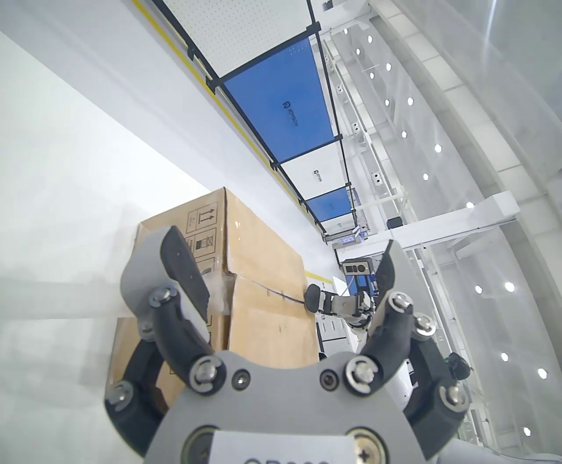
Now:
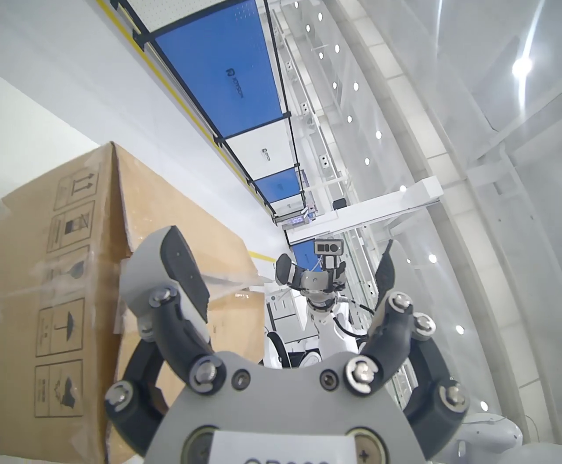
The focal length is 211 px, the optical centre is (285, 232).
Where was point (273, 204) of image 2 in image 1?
[323, 223]
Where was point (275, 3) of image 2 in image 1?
[325, 33]
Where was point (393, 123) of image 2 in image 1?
[454, 136]
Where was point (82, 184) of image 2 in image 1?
[205, 216]
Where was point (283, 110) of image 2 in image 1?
[335, 133]
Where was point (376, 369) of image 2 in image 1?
on the gripper
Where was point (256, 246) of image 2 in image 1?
[308, 264]
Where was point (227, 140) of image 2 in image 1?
[282, 164]
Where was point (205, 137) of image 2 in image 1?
[263, 163]
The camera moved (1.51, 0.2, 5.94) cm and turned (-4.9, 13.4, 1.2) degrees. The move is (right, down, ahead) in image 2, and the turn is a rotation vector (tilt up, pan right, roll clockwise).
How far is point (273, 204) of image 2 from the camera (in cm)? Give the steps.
Same point in image 1: (323, 223)
Lens distortion: small
With the camera's turn undone = (323, 223) rotated by (4.9, -13.4, -1.2) degrees = (273, 205)
Disparity in y = 205 - 204 = 1 px, too small to triangulate
Depth by eye ~ 523.0 cm
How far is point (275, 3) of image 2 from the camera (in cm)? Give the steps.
Same point in image 1: (325, 33)
Lens distortion: too large to triangulate
Depth by eye ~ 569.9 cm
